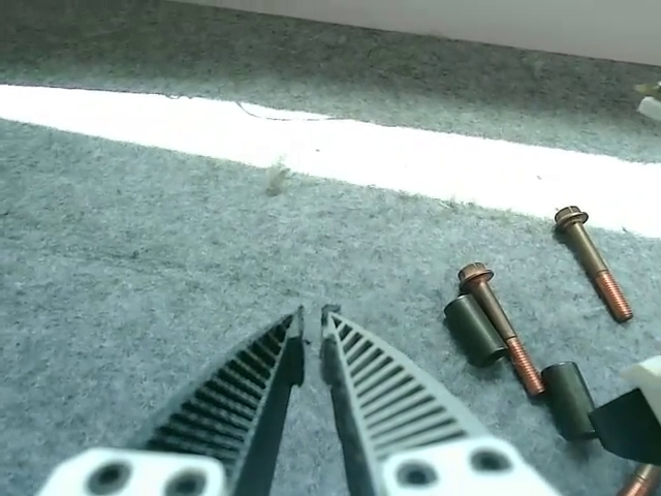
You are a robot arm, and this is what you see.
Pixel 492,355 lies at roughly 9.2 inches from the camera.
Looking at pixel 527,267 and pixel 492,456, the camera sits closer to pixel 492,456.
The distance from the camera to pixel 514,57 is 16.5 inches.
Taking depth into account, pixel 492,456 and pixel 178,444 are 2.1 inches apart.
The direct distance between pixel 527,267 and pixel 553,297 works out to 0.9 inches.
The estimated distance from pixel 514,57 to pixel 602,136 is 4.5 inches.
